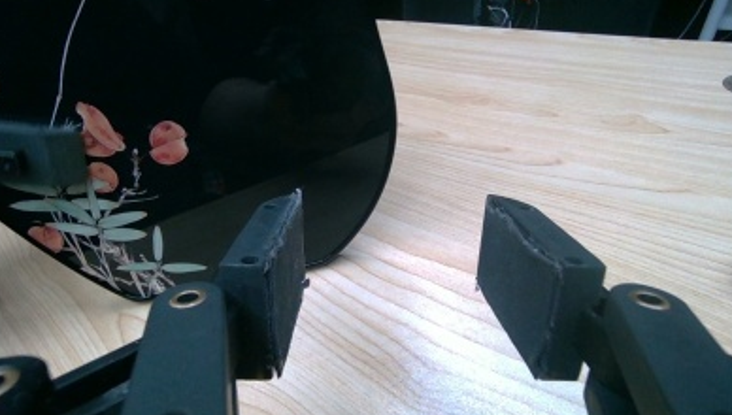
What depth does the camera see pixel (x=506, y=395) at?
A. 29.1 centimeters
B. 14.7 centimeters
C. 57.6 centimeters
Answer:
B
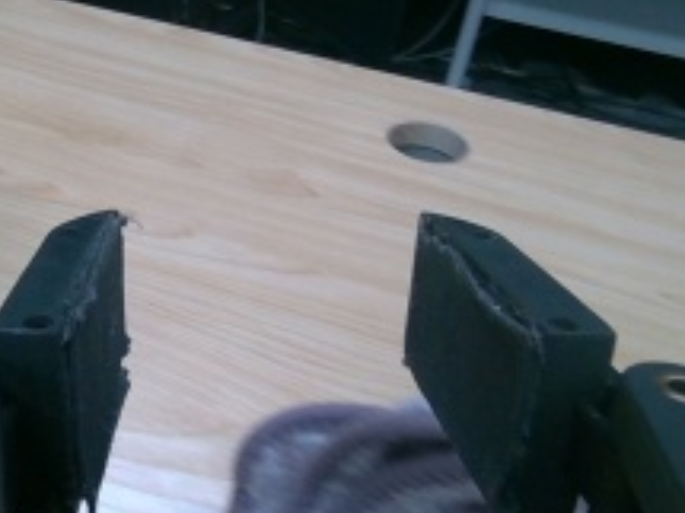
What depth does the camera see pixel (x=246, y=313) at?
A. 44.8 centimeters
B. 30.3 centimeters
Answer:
B
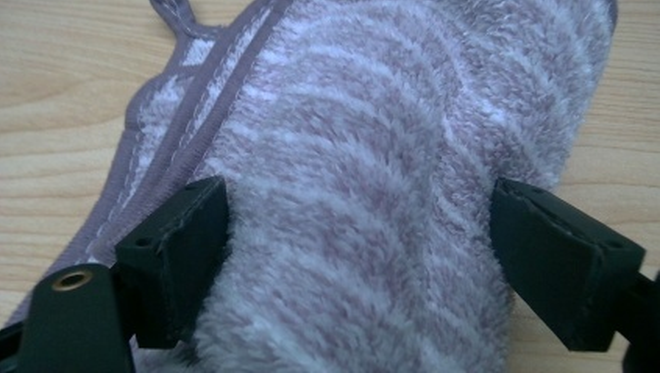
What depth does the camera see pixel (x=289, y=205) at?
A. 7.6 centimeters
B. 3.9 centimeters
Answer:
A
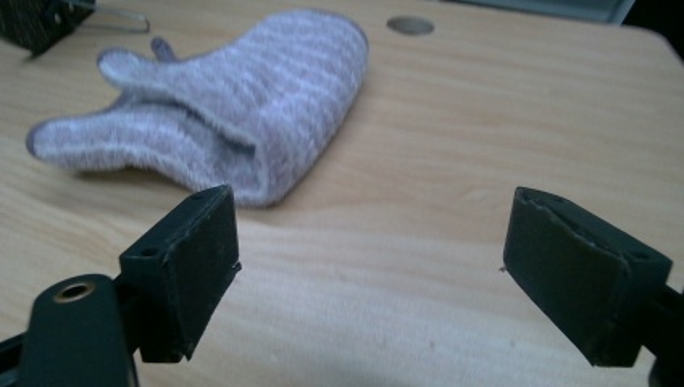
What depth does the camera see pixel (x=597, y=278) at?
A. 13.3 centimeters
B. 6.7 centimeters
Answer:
B
